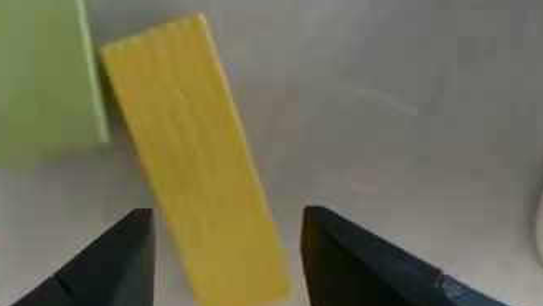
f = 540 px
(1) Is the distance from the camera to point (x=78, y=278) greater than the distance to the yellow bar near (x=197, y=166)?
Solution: no
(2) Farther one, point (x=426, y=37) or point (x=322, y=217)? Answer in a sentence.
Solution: Point (x=426, y=37) is more distant.
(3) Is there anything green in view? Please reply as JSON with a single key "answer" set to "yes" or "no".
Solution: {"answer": "yes"}
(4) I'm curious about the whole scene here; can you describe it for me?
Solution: A yellow rectangular block lies at a tilt on a plain grey surface, with part of a green block beside it at the upper left. Two dark gripper fingers reach in from the bottom edge, and a sliver of something pale shows at the right edge. The view is slightly blurry.
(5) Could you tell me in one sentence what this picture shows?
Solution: A yellow rectangular block lies on a grey surface near two dark gripper fingers, with part of a green block at the upper left.
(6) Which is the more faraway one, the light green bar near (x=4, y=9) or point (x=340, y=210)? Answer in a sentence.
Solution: My answer is point (x=340, y=210).
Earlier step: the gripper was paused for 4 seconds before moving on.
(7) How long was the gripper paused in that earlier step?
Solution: The gripper was paused for 4 seconds.
